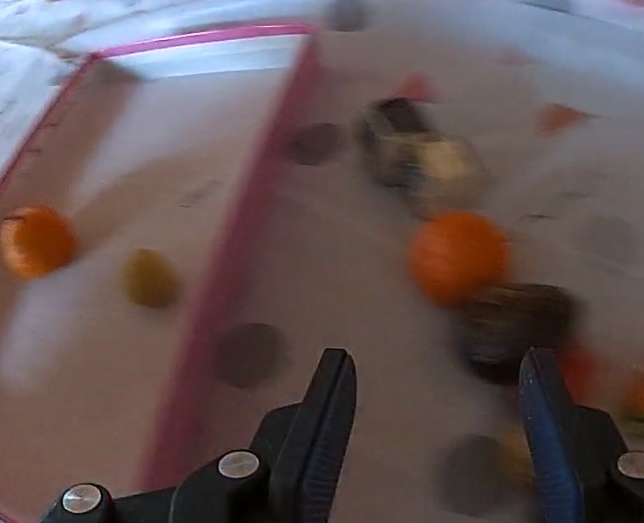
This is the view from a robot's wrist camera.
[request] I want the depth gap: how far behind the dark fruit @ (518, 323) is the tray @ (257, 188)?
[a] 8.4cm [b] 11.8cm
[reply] a
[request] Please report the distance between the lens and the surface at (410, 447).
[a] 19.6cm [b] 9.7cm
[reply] a
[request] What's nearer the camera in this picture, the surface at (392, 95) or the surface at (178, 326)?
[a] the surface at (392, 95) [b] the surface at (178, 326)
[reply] b
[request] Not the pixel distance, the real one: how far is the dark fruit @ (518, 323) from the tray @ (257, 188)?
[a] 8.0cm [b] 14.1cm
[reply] b
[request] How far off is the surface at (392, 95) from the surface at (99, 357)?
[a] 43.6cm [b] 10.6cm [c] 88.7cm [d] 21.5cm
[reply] d
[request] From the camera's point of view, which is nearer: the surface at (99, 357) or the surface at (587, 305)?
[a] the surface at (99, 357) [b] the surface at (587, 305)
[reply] b
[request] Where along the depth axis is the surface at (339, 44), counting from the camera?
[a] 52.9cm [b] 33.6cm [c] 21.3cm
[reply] b
